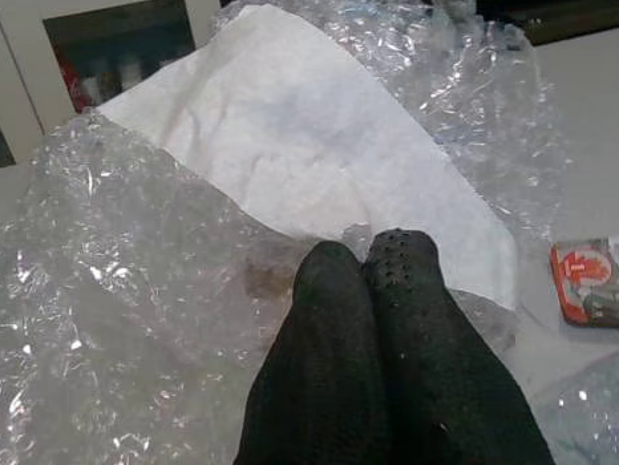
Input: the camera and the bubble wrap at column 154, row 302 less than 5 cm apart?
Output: no
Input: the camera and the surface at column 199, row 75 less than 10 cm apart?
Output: no
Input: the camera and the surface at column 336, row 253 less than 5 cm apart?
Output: no
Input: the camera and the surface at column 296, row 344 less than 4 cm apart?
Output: no
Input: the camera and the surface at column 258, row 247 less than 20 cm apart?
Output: yes
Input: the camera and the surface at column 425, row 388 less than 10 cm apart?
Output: yes
